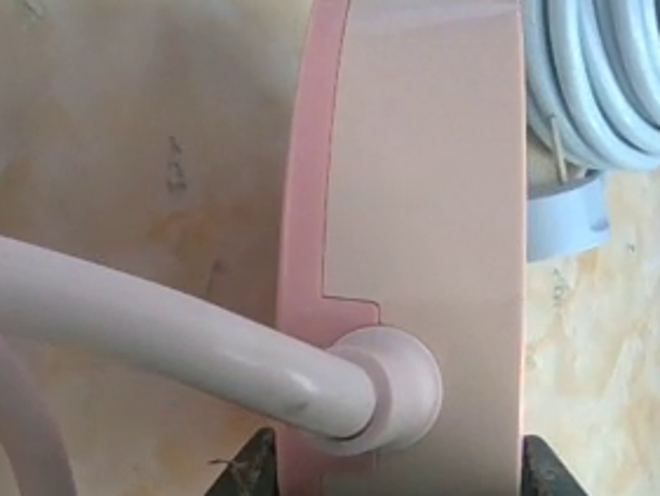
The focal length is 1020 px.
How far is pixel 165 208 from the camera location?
18.7 cm

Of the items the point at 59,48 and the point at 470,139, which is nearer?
the point at 470,139

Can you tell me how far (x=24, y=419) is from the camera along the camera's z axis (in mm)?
147

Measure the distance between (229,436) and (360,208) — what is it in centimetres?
9.5

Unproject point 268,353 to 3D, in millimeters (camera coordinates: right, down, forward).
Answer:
(-6, 10, 100)

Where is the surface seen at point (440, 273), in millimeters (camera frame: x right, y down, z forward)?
(12, 3, 112)

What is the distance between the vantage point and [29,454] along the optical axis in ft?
0.486

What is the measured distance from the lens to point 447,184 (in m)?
0.115

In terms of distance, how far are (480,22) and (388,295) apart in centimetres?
3.8

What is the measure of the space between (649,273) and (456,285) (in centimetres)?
27.1

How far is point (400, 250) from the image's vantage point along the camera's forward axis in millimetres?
113

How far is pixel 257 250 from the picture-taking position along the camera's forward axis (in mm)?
205

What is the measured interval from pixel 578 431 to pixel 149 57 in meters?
0.195

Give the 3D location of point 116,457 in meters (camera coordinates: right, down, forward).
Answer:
(-0.037, 0.036, 0.176)

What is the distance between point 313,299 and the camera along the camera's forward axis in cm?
11.2

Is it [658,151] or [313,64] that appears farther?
[658,151]

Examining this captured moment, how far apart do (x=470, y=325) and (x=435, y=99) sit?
1.07 inches

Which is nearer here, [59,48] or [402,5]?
[402,5]

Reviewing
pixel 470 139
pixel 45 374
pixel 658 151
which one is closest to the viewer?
pixel 470 139

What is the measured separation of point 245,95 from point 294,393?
0.374 feet

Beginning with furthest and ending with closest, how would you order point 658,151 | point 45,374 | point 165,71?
point 658,151 → point 165,71 → point 45,374

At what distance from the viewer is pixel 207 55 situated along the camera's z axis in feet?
0.644

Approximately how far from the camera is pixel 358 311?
11.2 centimetres
